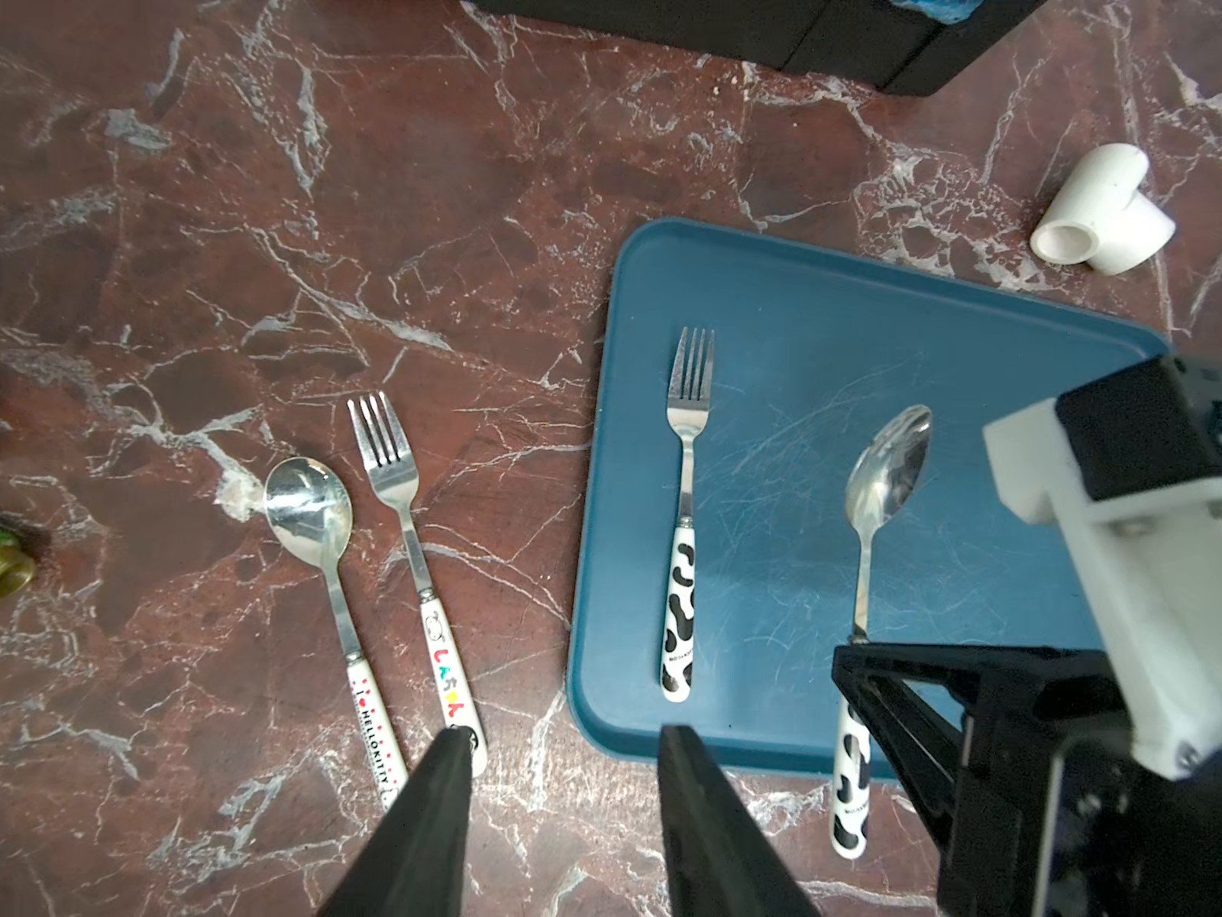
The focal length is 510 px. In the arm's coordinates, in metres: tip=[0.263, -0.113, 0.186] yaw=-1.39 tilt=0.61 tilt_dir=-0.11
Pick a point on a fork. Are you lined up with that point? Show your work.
Fork: at (383, 444)
Spot straight below the gripper: (497, 601)
Gap right in the picture ≈ -0.059 m
Gap up in the picture ≈ 0.075 m
Picture right, in the arm's axes = (cos(yaw), sin(yaw)) = (cos(-1.39), sin(-1.39)) = (0.180, -0.984)
Picture up, in the arm's axes = (-sin(yaw), cos(yaw)) = (0.984, 0.180)
Move = gap right × picture right + gap up × picture up = -0.059 × (0.180, -0.984) + 0.075 × (0.984, 0.180) = (0.063, 0.072) m
Goal = tip + move = (0.263, -0.113) + (0.063, 0.072) = (0.326, -0.041) m
Length of the move = √(0.063² + 0.072²) = 0.096 m
Lined up (within 0.02 m)? 0.096 ≥ 0.02, so no
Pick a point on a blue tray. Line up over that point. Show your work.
Blue tray: at (847, 338)
Spot straight below the gripper: (497, 601)
Gap right in the picture ≈ 0.203 m
Gap up in the picture ≈ 0.138 m
Picture right, in the arm's axes = (cos(yaw), sin(yaw)) = (cos(-1.39), sin(-1.39)) = (0.180, -0.984)
Picture up, in the arm's axes = (-sin(yaw), cos(yaw)) = (0.984, 0.180)
Move = gap right × picture right + gap up × picture up = 0.203 × (0.180, -0.984) + 0.138 × (0.984, 0.180) = (0.172, -0.175) m
Goal = tip + move = (0.263, -0.113) + (0.172, -0.175) = (0.435, -0.288) m
Length of the move = √(0.172² + (-0.175)²) = 0.245 m
Lined up before moving (within 0.02 m)? 0.245 ≥ 0.02, so no
